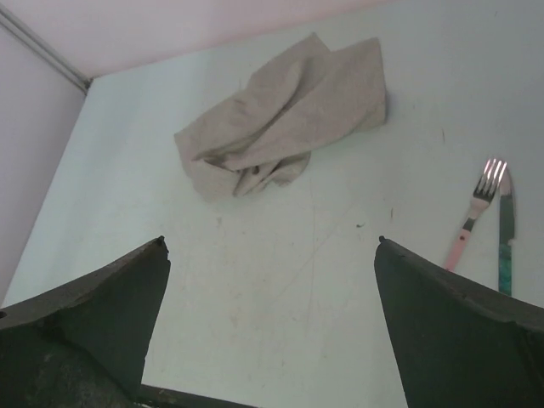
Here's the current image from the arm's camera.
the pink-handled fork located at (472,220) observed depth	46.4 centimetres
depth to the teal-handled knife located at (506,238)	43.9 centimetres
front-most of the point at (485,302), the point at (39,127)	the point at (485,302)
